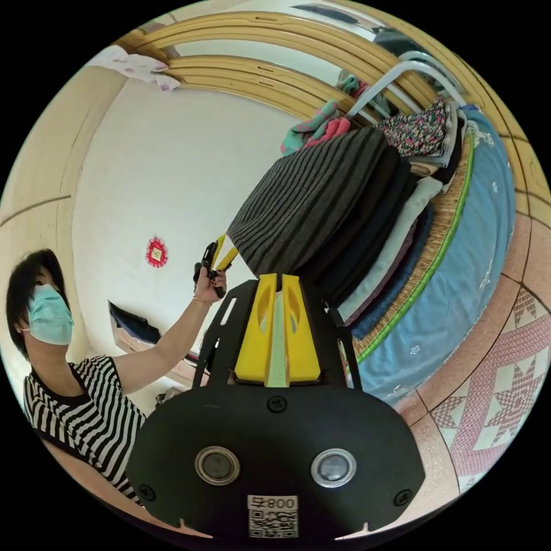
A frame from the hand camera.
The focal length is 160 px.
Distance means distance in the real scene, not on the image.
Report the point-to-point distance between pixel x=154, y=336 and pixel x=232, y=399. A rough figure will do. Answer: 83 inches
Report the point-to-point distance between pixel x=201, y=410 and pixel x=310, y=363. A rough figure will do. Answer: 2 inches
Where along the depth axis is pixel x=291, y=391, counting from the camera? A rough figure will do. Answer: 2 inches
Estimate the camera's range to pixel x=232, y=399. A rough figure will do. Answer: 2 inches
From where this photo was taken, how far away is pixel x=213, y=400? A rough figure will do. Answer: 2 inches
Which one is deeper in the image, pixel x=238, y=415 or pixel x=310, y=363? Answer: pixel x=310, y=363
